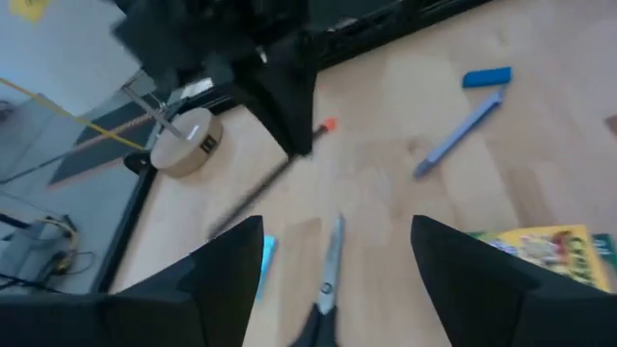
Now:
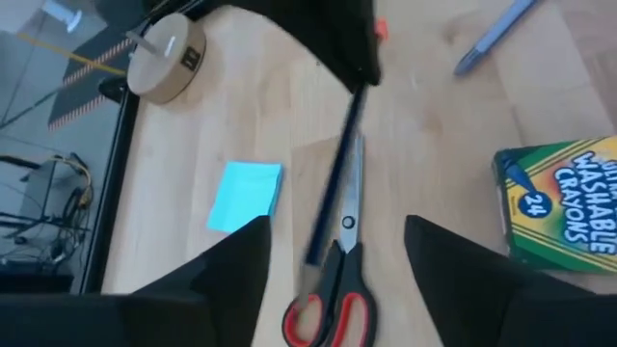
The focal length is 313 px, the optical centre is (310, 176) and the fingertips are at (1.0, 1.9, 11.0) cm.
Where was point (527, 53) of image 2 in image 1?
[463, 166]
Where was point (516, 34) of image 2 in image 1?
[456, 151]
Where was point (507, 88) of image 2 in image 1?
[449, 190]
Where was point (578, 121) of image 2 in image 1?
[497, 219]
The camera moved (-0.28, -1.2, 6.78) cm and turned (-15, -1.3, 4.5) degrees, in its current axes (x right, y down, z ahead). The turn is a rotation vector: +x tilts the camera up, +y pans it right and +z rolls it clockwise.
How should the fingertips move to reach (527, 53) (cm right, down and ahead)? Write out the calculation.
Match in image 1: (463, 166)
Lens distortion: small
Without the rotation = (463, 166) rotated by (15, 1.3, -4.5) degrees = (475, 67)
Disparity in x = 475 - 527 = -52 px
Pixels from centre = 475 - 310 = 165 px
Depth = (focal length · move right - pixels from centre · move ahead) / disparity = (313 · (-0.28) - 165 · 6.78) / (-52) = (-87.64 - 1118.7) / (-52) = -1206.34 / (-52) = 23.2 cm
Right of the camera ≈ 16.3 cm
Down from the camera ≈ -9.3 cm
From the fingertips = (right, down, depth) - fingertips = (16.3, -9.3, 23.2) - (1.0, 1.9, 11.0) = (15.3, -11.2, 12.2) cm
Would closing now pinch that exact spot? no
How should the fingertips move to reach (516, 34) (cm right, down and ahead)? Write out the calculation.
Match in image 1: (456, 151)
Lens distortion: small
Without the rotation = (456, 151) rotated by (15, 1.3, -4.5) degrees = (468, 51)
Disparity in x = 468 - 516 = -48 px
Pixels from centre = 468 - 310 = 158 px
Depth = (focal length · move right - pixels from centre · move ahead) / disparity = (313 · (-0.28) - 158 · 6.78) / (-48) = (-87.64 - 1071.24) / (-48) = -1158.88 / (-48) = 24.1 cm
Right of the camera ≈ 16.0 cm
Down from the camera ≈ -11.1 cm
From the fingertips = (right, down, depth) - fingertips = (16.0, -11.1, 24.1) - (1.0, 1.9, 11.0) = (15.0, -13.0, 13.1) cm
Would closing now pinch that exact spot? no
